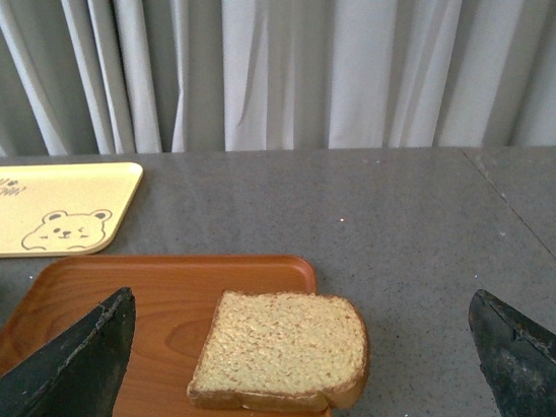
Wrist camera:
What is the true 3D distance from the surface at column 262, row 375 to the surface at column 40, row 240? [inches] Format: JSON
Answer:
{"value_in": 14.0}
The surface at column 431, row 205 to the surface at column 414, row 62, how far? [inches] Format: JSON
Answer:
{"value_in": 8.9}
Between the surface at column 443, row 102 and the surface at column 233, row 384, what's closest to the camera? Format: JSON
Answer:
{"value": "surface at column 233, row 384"}
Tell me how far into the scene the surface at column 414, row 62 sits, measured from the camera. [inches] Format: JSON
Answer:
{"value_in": 24.5}
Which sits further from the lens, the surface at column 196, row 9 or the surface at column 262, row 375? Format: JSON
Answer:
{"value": "surface at column 196, row 9"}
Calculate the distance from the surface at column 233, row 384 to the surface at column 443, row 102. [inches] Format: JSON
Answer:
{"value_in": 22.4}
